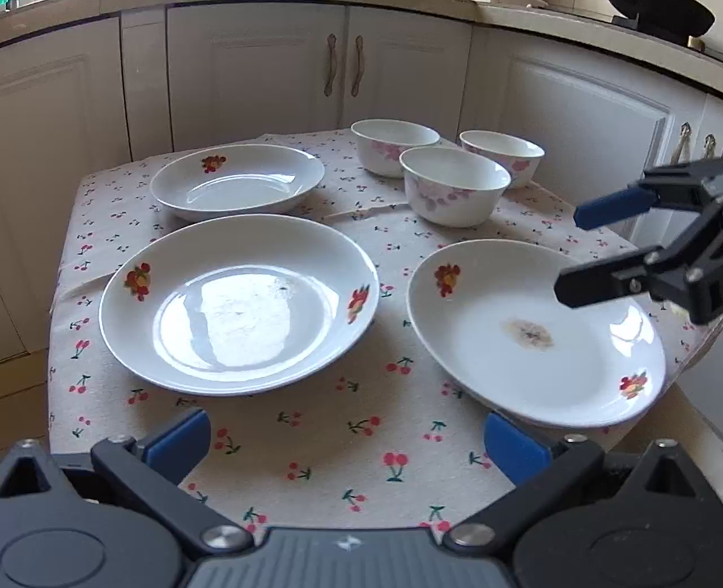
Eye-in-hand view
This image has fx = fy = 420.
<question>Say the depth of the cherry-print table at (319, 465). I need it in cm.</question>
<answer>19.6 cm</answer>
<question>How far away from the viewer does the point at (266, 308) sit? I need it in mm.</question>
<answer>290 mm</answer>
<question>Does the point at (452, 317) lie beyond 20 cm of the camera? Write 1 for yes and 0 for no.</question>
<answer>1</answer>
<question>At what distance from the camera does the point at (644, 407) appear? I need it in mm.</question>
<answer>187 mm</answer>
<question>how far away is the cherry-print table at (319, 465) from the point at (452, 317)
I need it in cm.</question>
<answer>14.0 cm</answer>
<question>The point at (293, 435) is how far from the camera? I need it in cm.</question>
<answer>21.0 cm</answer>
